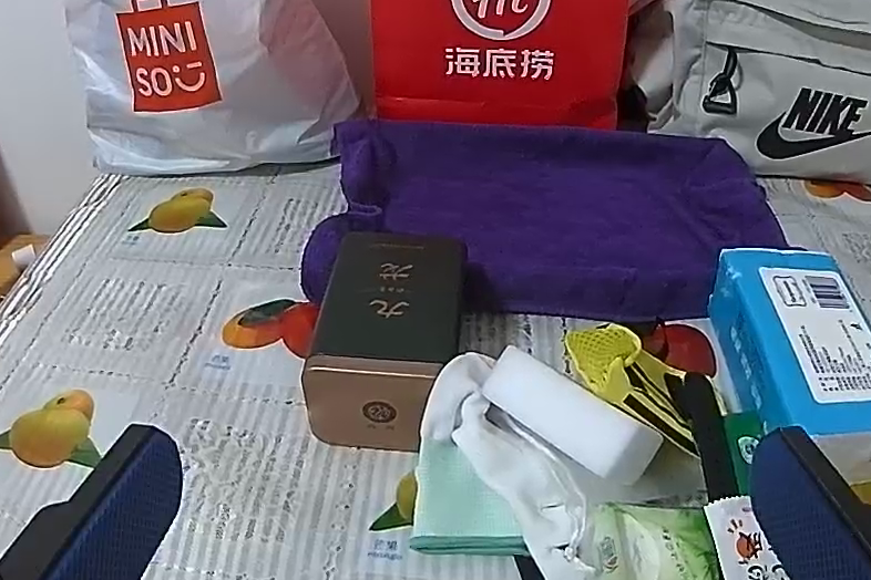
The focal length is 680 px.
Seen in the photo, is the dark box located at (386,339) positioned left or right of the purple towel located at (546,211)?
Left
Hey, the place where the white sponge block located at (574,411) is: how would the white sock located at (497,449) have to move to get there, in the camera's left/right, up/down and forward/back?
Right 0.035 metres, up 0.023 metres, back 0.016 metres
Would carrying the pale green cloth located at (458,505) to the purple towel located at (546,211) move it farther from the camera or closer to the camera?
Farther
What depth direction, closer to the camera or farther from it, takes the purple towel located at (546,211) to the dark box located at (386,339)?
Closer
